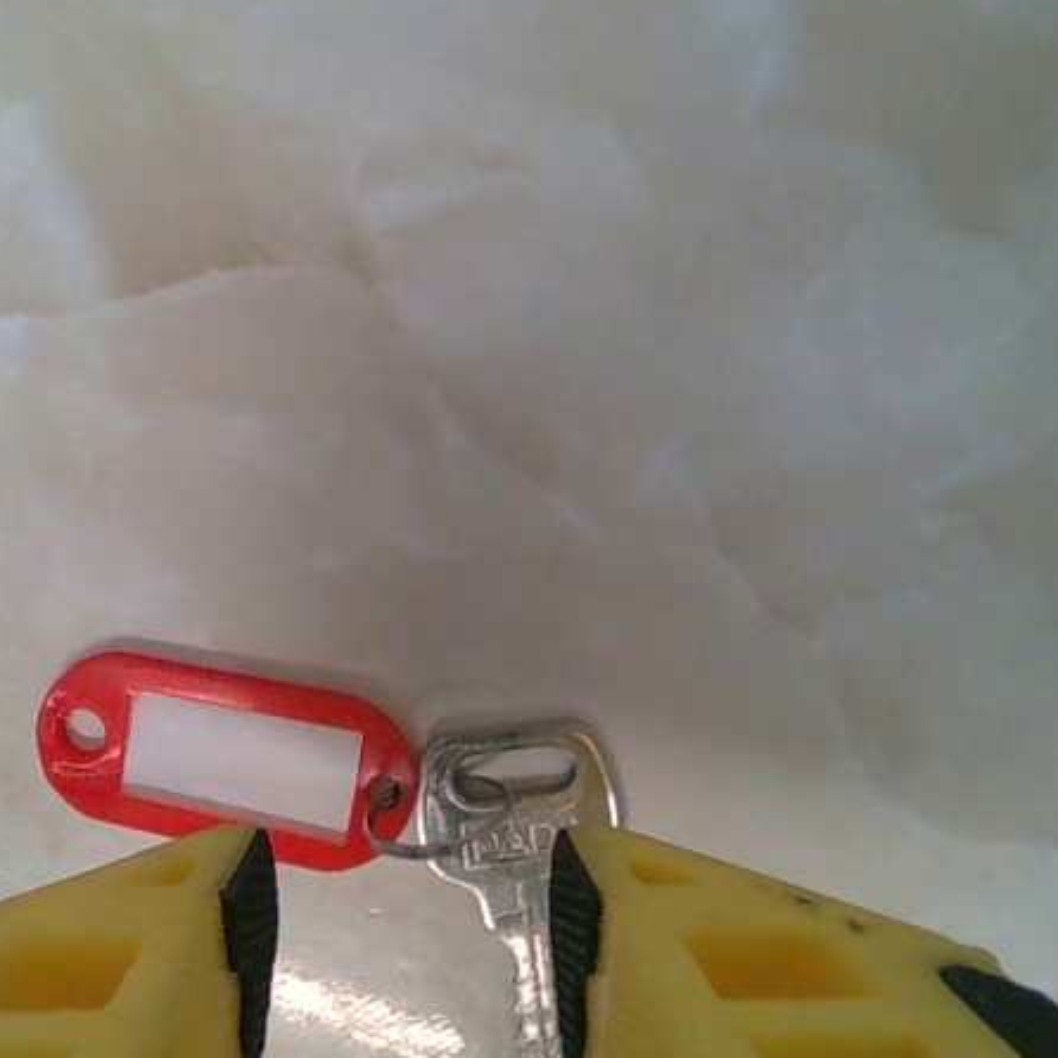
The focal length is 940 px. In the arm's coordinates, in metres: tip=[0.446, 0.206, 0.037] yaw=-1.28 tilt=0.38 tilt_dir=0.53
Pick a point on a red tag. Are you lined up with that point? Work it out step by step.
Red tag: at (219, 757)
Going straight down, the gripper lands at: (431, 782)
Gap right in the picture ≈ -0.026 m
Gap up in the picture ≈ 0.003 m
Picture right, in the arm's axes = (cos(yaw), sin(yaw)) = (cos(-1.28), sin(-1.28)) = (0.287, -0.958)
Picture up, in the arm's axes = (-sin(yaw), cos(yaw)) = (0.958, 0.287)
Move = gap right × picture right + gap up × picture up = -0.026 × (0.287, -0.958) + 0.003 × (0.958, 0.287) = (-0.005, 0.026) m
Goal = tip + move = (0.446, 0.206) + (-0.005, 0.026) = (0.441, 0.232) m
Distance to move = √((-0.005)² + 0.026²) = 0.026 m
Lined up (within 0.02 m)? 0.026 ≥ 0.02, so no
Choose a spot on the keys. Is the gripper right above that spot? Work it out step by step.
Keys: at (518, 807)
Going straight down, the gripper lands at: (431, 782)
Gap right in the picture ≈ 0.011 m
Gap up in the picture ≈ -0.003 m
Picture right, in the arm's axes = (cos(yaw), sin(yaw)) = (cos(-1.28), sin(-1.28)) = (0.287, -0.958)
Picture up, in the arm's axes = (-sin(yaw), cos(yaw)) = (0.958, 0.287)
Move = gap right × picture right + gap up × picture up = 0.011 × (0.287, -0.958) + (-0.003) × (0.958, 0.287) = (0.000, -0.011) m
Goal = tip + move = (0.446, 0.206) + (0.000, -0.011) = (0.446, 0.195) m
Distance to move = √(0.000² + (-0.011)²) = 0.011 m
Lined up (within 0.02 m)? 0.011 < 0.02, so yes
